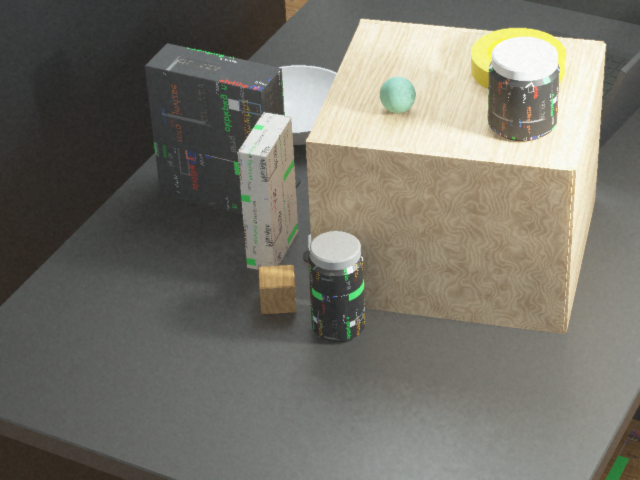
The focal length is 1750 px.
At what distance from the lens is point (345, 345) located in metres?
2.111

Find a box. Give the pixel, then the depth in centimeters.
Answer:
[206, 120], 225.6 centimeters

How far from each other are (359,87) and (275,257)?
9.92 inches

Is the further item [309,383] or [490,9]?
[490,9]

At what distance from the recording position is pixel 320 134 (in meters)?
2.043

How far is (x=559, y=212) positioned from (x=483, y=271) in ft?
0.433

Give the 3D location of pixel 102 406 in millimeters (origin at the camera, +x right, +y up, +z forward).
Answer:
(-253, -194, 2043)

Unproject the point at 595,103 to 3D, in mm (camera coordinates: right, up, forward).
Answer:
(334, 166, 2129)

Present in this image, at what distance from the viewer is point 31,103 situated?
2.381 metres

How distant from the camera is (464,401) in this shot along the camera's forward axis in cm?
202.5

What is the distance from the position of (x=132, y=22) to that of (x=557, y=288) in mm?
831

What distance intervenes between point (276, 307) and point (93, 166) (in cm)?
53.3

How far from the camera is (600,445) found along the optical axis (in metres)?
1.959

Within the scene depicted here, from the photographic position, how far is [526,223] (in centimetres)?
202.5

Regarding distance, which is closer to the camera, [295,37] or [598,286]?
[598,286]

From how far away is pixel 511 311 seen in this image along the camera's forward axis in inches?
83.08

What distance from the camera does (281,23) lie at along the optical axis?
300.7 cm

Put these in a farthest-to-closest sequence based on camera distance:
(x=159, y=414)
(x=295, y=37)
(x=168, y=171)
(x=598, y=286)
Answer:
(x=295, y=37) > (x=168, y=171) > (x=598, y=286) > (x=159, y=414)
